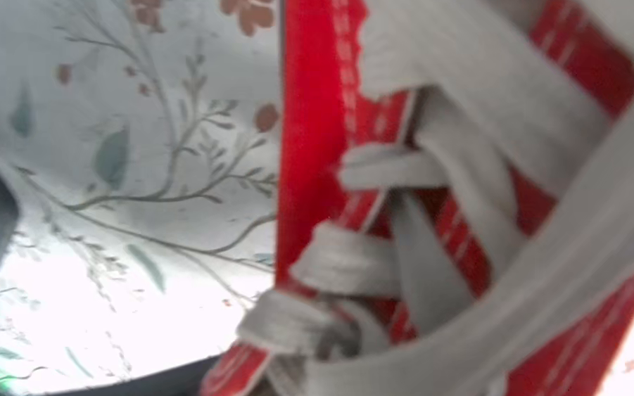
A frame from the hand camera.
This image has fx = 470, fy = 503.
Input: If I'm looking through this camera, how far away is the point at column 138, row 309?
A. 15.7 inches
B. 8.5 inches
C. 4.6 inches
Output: B.
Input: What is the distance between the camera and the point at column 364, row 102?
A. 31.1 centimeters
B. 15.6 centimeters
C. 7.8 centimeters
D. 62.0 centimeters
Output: C.
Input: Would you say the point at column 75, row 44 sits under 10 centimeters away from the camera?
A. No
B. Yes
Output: A.
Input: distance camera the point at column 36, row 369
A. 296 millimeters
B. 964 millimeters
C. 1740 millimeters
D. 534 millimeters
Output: A.
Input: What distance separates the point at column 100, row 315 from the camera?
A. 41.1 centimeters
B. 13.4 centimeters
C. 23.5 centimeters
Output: C.
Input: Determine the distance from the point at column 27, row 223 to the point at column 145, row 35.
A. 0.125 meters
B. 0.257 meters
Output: A.
